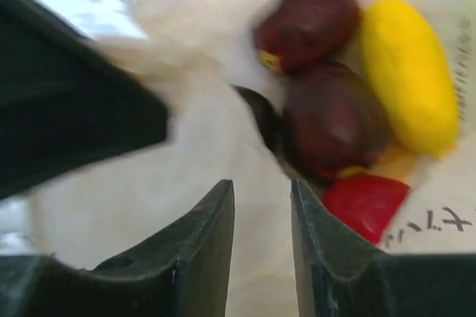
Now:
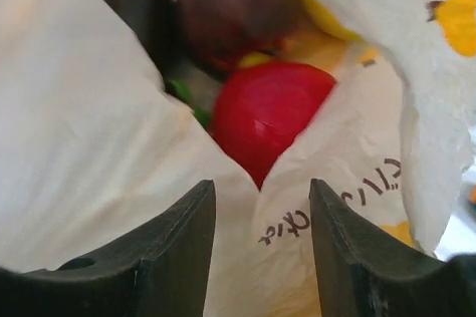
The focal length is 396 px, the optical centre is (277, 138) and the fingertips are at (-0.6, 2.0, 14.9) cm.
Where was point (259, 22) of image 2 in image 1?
[358, 141]
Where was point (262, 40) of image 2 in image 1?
[360, 156]
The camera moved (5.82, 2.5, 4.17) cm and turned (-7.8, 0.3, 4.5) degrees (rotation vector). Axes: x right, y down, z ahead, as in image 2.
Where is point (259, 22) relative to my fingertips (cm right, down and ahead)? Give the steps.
Same point in image 1: (358, 141)
Lens distortion: small
Without the rotation = (358, 141) rotated by (7.8, -0.3, -4.5) degrees = (354, 81)
Parallax in x = 354 − 259 = 95 px
Pixels from centre = 354 − 277 = 77 px
Depth = (focal length × move right − pixels from centre × move ahead) / parallax = (396 × 5.82 − 77 × 4.17) / 95 = (2304.72 − 321.09) / 95 = 1983.63 / 95 = 20.9 cm
Right of the camera = (x − centre x) × depth / focal length = (259 − 277) × 20.9 / 396 = -0.9 cm
Down from the camera = (y − centre y) × depth / focal length = (22 − 138) × 20.9 / 396 = -6.1 cm
From the fingertips = (right, down, depth) − fingertips = (-0.9, -6.1, 20.9) − (-0.6, 2.0, 14.9) = (-0.3, -8.1, 6.0) cm
Between the fingers? no
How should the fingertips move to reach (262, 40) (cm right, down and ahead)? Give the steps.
Same point in image 1: (360, 156)
Lens distortion: small
Without the rotation = (360, 156) rotated by (7.8, -0.3, -4.5) degrees = (357, 96)
Parallax in x = 357 − 262 = 95 px
Pixels from centre = 357 − 277 = 80 px
Depth = (focal length × move right − pixels from centre × move ahead) / parallax = (396 × 5.82 − 80 × 4.17) / 95 = (2304.72 − 333.6) / 95 = 1971.12 / 95 = 20.7 cm
Right of the camera = (x − centre x) × depth / focal length = (262 − 277) × 20.7 / 396 = -0.8 cm
Down from the camera = (y − centre y) × depth / focal length = (40 − 138) × 20.7 / 396 = -5.1 cm
From the fingertips = (right, down, depth) − fingertips = (-0.8, -5.1, 20.7) − (-0.6, 2.0, 14.9) = (-0.2, -7.1, 5.8) cm
Between the fingers? no
